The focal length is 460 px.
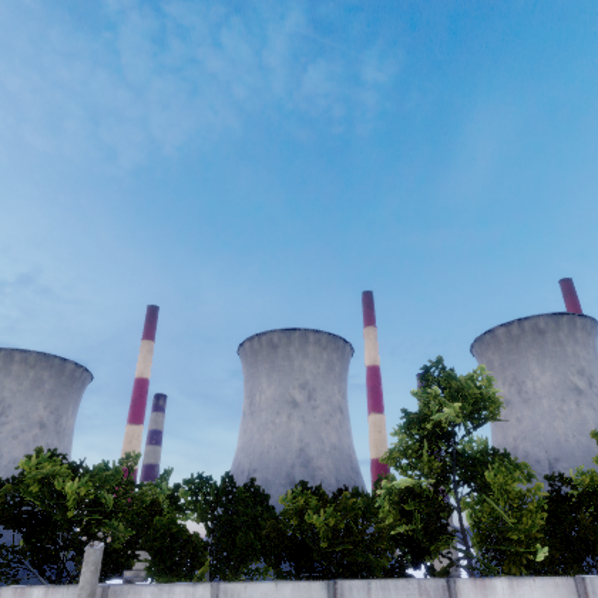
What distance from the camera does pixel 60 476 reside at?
1687 centimetres

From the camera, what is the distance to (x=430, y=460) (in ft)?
45.6

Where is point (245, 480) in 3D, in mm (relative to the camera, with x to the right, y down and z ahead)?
(-8895, 32102, 75053)

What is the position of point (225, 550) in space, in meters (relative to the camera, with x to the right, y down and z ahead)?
(-2.66, 9.49, 15.98)

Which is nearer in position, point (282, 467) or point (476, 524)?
point (476, 524)

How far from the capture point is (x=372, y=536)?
44.0 ft

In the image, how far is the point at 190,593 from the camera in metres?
10.8

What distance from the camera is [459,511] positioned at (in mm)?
13333

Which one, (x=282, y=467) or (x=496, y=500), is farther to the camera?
(x=282, y=467)

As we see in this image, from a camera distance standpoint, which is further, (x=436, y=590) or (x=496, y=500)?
(x=496, y=500)

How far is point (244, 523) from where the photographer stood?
1592cm

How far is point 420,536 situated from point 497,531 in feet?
8.59

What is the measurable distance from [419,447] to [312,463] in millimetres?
65972

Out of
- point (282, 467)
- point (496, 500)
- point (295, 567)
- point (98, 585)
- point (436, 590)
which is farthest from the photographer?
point (282, 467)

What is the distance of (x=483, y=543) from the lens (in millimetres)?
12382

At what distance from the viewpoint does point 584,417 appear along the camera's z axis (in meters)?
72.8

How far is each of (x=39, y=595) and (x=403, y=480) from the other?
33.3ft

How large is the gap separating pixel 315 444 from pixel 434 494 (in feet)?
223

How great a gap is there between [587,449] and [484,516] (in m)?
73.0

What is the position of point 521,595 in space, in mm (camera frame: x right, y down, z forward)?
(5233, 7088, 9691)

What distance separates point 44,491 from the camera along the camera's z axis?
17203mm

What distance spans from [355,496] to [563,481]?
718cm

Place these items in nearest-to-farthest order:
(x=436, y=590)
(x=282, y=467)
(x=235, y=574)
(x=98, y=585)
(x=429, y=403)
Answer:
(x=436, y=590) < (x=98, y=585) < (x=429, y=403) < (x=235, y=574) < (x=282, y=467)
